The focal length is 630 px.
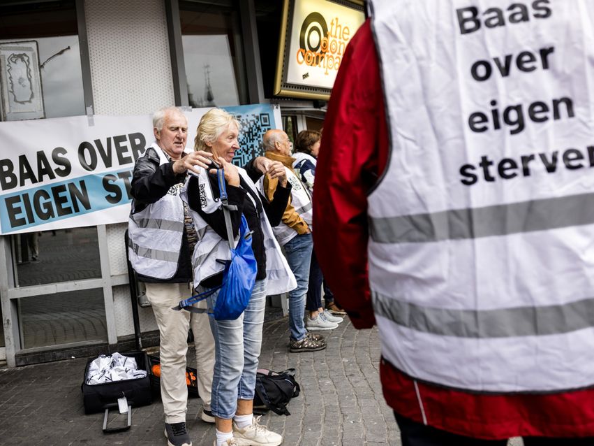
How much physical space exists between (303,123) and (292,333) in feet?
9.87

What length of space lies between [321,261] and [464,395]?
54 centimetres

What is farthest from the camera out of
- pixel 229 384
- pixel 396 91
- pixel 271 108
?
pixel 271 108

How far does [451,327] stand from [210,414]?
305 cm

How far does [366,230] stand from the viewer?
1.74m

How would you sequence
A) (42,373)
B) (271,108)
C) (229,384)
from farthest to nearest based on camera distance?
(271,108) → (42,373) → (229,384)

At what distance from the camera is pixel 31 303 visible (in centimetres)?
646

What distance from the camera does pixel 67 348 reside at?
6.25 meters

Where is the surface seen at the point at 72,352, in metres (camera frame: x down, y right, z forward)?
(1.28, -2.20, 6.23)

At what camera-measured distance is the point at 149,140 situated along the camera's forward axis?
20.9 ft

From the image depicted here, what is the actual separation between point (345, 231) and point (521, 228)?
453 millimetres

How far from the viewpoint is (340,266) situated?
1.73 metres

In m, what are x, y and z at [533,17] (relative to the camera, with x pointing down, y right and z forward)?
(-0.49, 0.56, 1.47)

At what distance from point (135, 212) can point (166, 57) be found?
3144 millimetres

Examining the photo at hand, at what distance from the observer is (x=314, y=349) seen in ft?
19.0

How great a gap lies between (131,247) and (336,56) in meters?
4.77

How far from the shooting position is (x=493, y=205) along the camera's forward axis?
1477 millimetres

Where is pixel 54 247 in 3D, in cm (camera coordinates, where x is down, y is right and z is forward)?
(25, -252, 658)

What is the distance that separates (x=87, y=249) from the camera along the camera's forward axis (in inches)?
253

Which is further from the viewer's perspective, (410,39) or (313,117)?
(313,117)

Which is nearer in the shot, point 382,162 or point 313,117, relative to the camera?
point 382,162

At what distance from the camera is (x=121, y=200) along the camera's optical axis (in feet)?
20.5

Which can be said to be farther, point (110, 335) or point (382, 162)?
point (110, 335)
